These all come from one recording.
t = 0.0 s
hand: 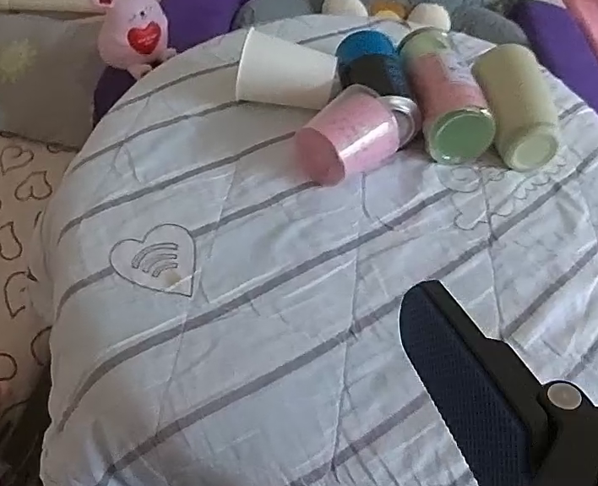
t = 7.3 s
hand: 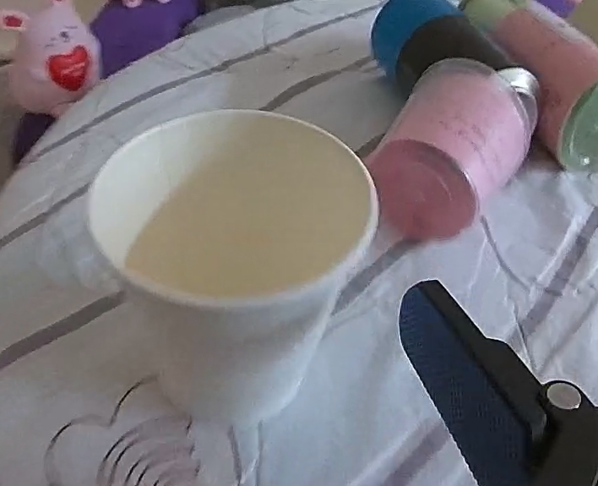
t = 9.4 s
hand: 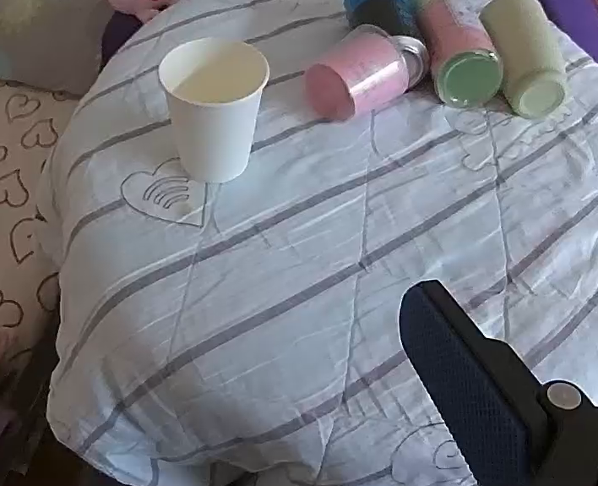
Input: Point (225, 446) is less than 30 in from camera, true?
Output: yes
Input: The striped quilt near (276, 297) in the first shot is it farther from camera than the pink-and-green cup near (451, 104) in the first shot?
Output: no
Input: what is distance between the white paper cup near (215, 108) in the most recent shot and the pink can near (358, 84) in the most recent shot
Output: approx 5.4 in
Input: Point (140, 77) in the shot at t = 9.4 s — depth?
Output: Estimated at 17.3 in.
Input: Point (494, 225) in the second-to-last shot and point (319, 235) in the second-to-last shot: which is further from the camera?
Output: Point (494, 225) in the second-to-last shot.
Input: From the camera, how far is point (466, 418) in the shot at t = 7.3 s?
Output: That's 3.7 in.
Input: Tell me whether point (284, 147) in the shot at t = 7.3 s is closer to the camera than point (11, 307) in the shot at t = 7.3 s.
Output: yes
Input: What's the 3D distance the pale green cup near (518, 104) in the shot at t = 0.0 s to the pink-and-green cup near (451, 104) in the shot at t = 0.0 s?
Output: roughly 2.8 in
